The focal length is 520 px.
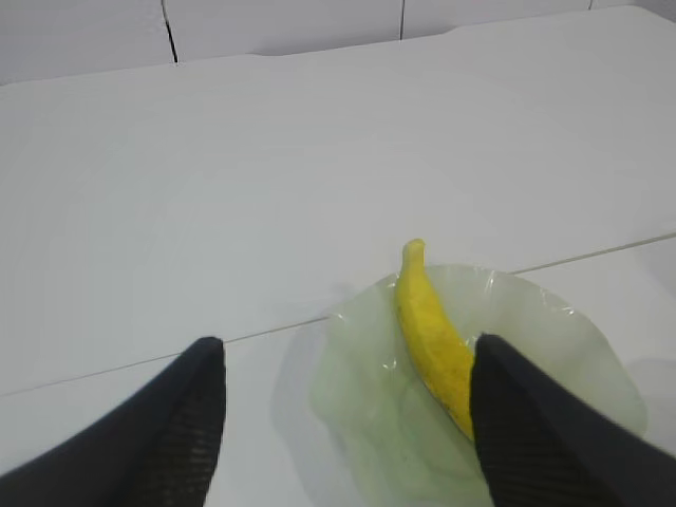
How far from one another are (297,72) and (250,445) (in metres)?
0.63

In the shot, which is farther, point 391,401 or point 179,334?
point 179,334

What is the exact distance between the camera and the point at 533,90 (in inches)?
31.24

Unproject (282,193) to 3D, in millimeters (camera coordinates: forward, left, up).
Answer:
(609, 67, 50)

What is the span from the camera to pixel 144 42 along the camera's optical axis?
0.85 m

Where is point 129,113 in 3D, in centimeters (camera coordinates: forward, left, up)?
(76.0, 30.5, 17.8)

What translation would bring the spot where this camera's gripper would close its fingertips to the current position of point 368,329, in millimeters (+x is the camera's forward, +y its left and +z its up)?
(292, -21, -42)

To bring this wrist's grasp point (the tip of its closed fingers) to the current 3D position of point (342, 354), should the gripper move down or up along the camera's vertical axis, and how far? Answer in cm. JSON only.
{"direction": "down", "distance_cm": 5.7}

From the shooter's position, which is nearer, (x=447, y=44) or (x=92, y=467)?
(x=92, y=467)

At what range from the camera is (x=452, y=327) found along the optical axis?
413 mm

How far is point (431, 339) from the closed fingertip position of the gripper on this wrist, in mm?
290

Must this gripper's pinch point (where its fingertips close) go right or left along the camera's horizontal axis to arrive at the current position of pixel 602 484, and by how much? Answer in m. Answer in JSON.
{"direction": "right", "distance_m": 0.031}

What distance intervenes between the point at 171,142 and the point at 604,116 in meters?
0.60

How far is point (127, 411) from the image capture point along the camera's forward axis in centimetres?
8.5

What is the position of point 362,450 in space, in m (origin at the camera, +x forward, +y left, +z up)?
(0.347, -0.016, -0.142)

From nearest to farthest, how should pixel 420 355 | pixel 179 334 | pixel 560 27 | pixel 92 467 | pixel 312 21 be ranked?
pixel 92 467 → pixel 420 355 → pixel 179 334 → pixel 312 21 → pixel 560 27

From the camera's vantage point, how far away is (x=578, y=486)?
0.07 meters

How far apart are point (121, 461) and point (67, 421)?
387 millimetres

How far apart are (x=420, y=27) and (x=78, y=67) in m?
0.59

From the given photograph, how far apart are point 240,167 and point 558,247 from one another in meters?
0.38

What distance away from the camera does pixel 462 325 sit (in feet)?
1.42

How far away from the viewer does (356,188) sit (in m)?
0.61

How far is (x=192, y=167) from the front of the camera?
2.143 feet

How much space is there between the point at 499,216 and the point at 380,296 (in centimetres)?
22.0

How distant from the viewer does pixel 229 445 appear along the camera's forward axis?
1.252 feet

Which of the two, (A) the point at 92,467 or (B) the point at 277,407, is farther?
(B) the point at 277,407

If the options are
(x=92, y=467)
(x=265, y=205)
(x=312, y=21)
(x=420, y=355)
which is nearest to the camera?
(x=92, y=467)
